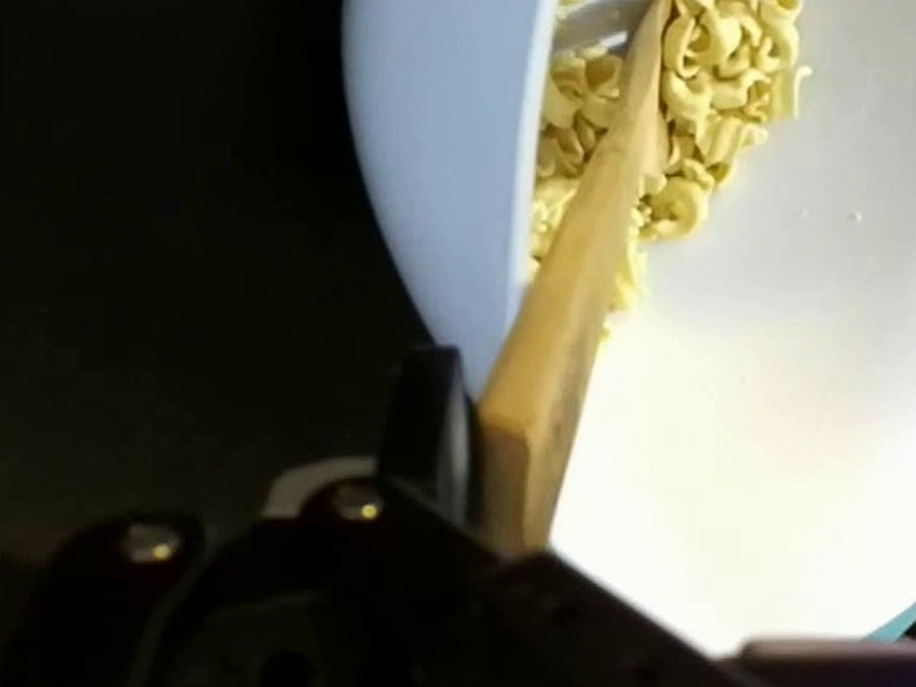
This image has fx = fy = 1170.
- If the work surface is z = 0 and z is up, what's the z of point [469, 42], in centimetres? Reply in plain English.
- It's 14.4 cm up.
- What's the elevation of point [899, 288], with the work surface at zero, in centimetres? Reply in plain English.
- It's 10.5 cm up.
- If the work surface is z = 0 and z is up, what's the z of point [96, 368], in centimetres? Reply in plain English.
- It's 0.0 cm up.
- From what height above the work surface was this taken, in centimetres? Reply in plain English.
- The camera is at 29.8 cm.
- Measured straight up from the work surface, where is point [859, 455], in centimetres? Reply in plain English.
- It's 12.6 cm up.
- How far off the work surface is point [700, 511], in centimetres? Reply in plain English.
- Its height is 11.5 cm.
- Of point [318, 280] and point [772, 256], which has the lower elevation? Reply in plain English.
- It's point [318, 280].
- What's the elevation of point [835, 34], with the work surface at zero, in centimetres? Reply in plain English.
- It's 5.4 cm up.
